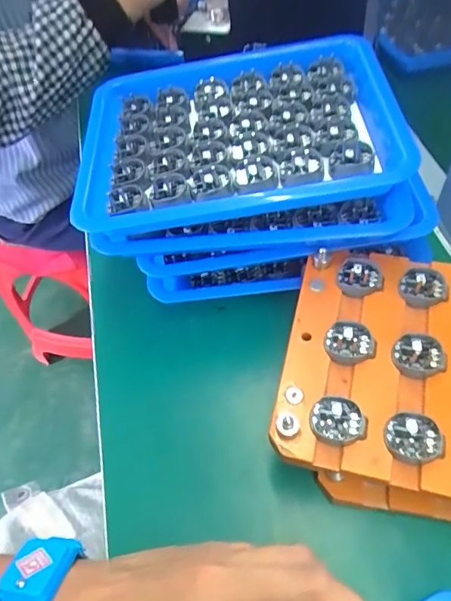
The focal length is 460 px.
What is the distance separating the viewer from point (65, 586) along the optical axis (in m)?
0.235

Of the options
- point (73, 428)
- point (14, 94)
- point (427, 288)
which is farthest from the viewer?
point (73, 428)

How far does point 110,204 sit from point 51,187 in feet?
1.461

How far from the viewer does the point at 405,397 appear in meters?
0.260

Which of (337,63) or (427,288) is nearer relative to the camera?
(427,288)

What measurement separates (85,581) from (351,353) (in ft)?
0.615

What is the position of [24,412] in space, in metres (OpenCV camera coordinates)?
(-0.530, 0.294, 1.224)

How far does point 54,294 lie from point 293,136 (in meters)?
1.151

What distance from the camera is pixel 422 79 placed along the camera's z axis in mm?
553

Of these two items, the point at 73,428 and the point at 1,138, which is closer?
the point at 1,138

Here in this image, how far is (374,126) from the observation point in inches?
12.49

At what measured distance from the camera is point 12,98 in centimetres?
47.3

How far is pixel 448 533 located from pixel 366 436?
0.567 ft

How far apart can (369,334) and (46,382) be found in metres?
1.125

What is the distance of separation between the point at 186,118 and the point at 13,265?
716 millimetres

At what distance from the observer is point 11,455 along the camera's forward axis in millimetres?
1211

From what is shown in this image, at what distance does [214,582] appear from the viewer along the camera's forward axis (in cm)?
20.9

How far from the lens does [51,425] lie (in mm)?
1217

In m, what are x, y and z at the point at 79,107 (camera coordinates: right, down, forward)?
(-0.166, -0.220, 0.528)

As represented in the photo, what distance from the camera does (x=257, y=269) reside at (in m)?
0.364

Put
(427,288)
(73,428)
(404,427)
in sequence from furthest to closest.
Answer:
(73,428)
(427,288)
(404,427)

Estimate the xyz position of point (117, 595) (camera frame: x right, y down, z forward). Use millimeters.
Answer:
(-52, 142, 223)
